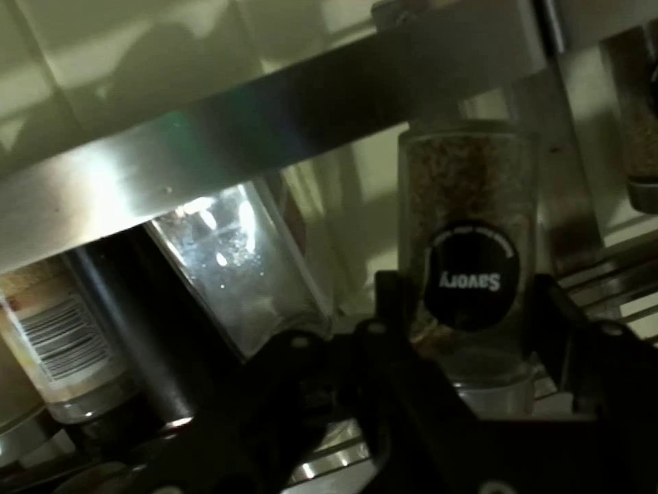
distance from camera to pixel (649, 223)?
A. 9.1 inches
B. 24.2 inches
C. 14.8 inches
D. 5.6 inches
A. 9.1 inches
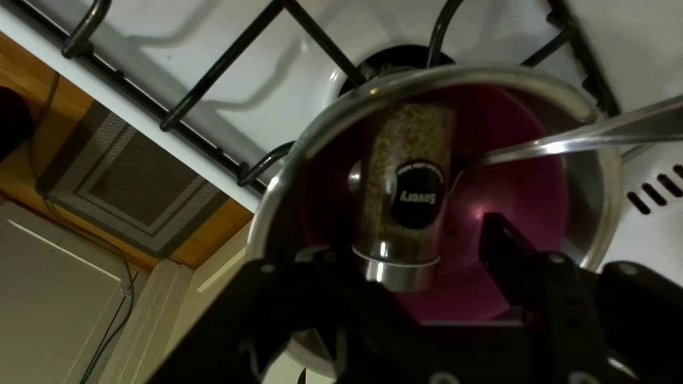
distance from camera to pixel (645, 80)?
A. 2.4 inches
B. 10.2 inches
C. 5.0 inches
B. 10.2 inches
